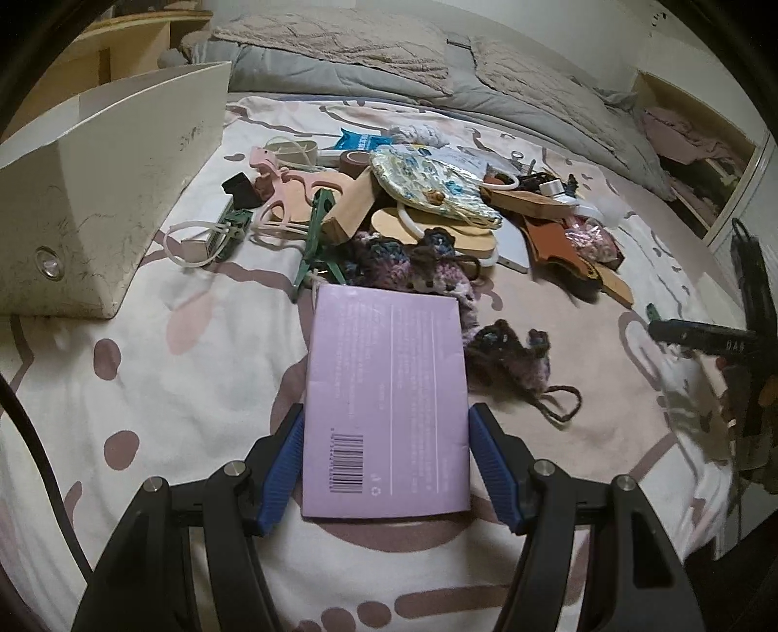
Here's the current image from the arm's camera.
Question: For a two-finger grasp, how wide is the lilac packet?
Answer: Around 64 mm.

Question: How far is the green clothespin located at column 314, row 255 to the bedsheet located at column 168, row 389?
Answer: Around 110 mm.

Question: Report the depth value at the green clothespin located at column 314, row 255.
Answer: Around 169 mm.

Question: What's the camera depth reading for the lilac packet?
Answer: Around 106 mm.

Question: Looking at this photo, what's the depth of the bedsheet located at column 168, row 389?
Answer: Around 111 mm.

